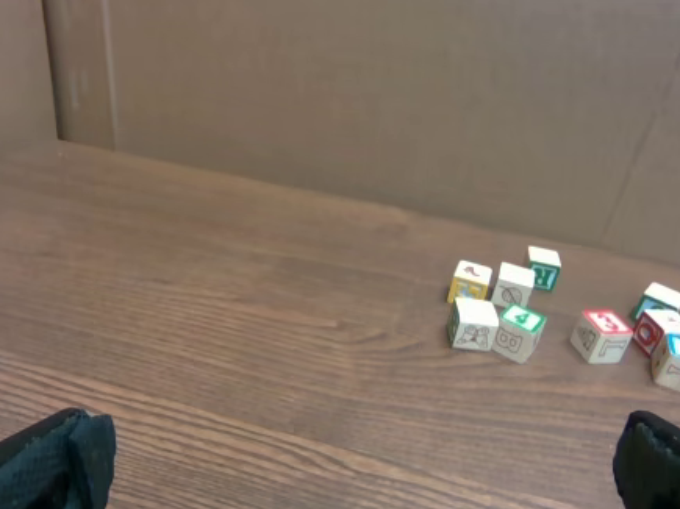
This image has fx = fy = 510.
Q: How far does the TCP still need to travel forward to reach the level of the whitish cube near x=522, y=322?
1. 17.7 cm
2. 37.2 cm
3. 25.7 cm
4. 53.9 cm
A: 3.
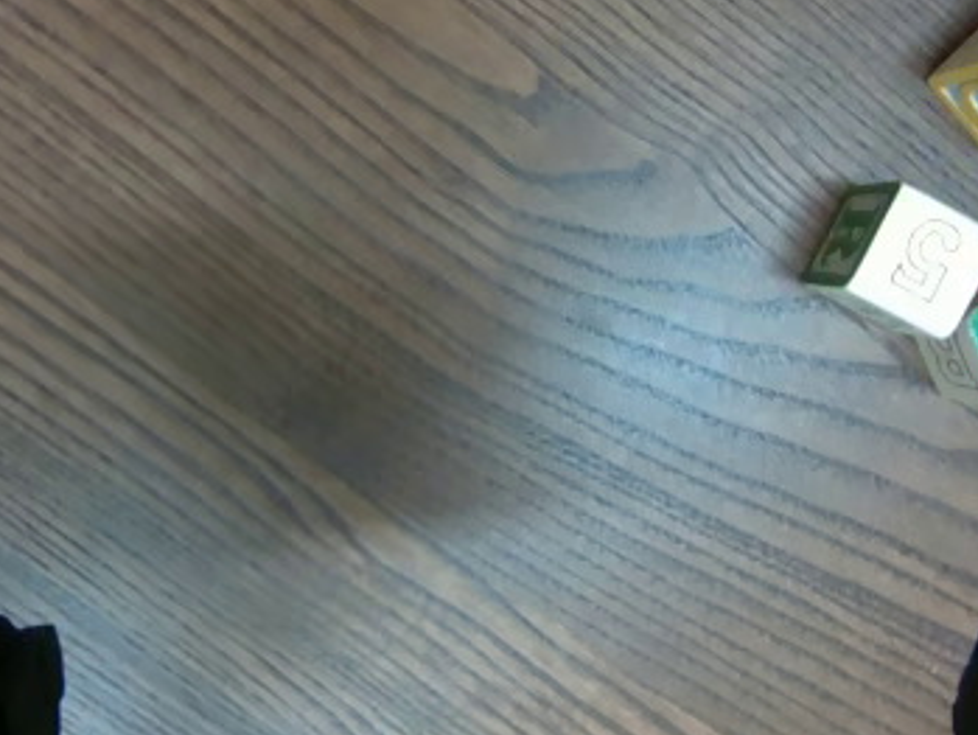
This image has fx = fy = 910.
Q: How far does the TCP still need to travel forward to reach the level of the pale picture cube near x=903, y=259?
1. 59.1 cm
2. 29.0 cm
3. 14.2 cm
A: 3.
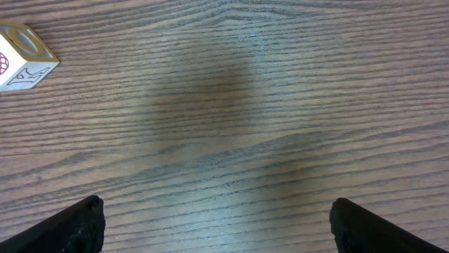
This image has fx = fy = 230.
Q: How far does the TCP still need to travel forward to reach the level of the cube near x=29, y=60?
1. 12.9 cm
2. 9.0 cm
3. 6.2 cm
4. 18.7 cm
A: 3.
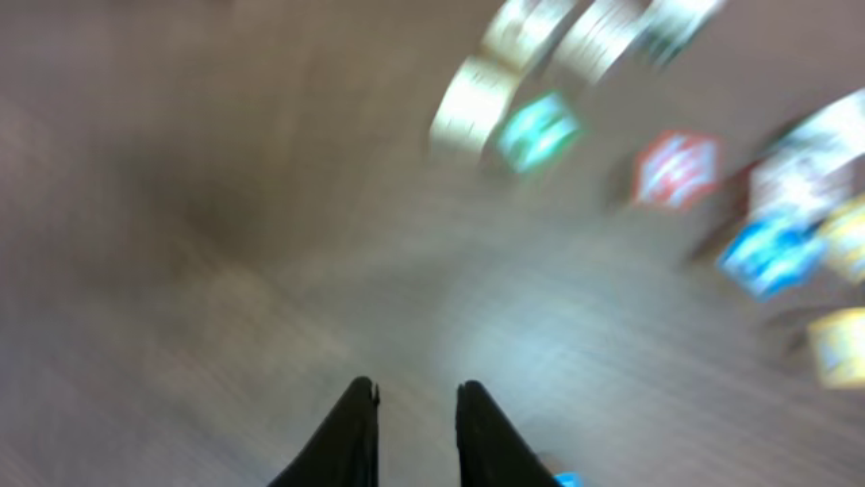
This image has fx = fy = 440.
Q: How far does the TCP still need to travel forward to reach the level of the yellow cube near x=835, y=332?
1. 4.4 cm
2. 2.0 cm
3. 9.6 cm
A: 3.
